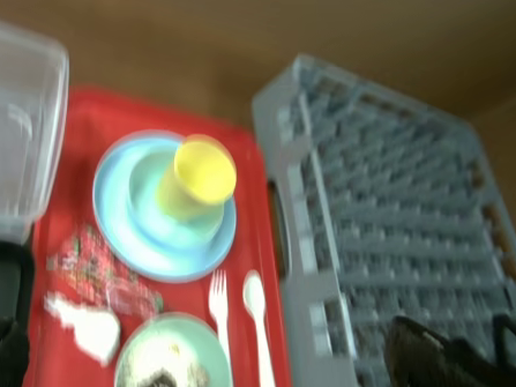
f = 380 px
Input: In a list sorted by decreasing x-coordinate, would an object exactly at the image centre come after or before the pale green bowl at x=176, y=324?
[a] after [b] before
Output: [b] before
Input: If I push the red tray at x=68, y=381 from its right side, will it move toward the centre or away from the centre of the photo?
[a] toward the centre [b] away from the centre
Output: [b] away from the centre
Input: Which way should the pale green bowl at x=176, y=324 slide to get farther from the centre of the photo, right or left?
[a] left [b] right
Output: [a] left
